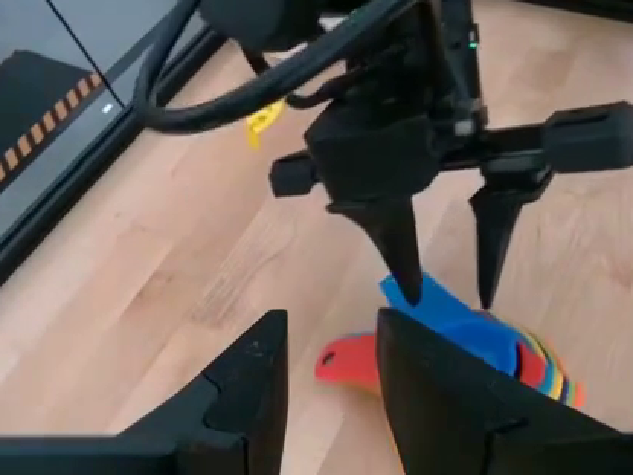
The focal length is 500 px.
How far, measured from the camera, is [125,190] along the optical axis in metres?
0.446

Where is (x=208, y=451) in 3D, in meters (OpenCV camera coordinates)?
(-0.009, 0.017, 0.039)

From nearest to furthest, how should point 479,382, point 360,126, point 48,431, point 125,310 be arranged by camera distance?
point 479,382, point 360,126, point 48,431, point 125,310

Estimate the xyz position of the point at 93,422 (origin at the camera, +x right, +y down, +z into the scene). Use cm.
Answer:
(-15.5, 12.8, 33.3)

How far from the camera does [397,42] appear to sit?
0.707 ft

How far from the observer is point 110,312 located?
0.379m

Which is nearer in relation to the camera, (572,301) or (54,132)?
(572,301)

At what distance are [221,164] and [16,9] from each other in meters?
2.360

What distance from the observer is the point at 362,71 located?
0.749 feet

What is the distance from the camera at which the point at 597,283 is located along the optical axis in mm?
364

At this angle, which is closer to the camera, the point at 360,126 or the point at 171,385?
the point at 360,126

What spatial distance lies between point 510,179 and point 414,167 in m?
0.063

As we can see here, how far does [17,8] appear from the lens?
218.9cm

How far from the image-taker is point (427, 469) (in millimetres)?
79

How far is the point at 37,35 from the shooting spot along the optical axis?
6.769 feet

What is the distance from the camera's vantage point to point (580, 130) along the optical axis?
0.202 metres

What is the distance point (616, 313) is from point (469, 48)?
23.0 centimetres

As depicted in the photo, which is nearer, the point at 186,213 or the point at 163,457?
the point at 163,457

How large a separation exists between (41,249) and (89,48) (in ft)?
6.200

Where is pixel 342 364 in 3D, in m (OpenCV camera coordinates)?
(0.016, 0.082, 0.319)

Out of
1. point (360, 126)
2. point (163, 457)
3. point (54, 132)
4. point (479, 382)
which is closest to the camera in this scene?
point (163, 457)

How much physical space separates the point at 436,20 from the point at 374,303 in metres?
0.217

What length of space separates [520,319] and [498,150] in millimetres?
168
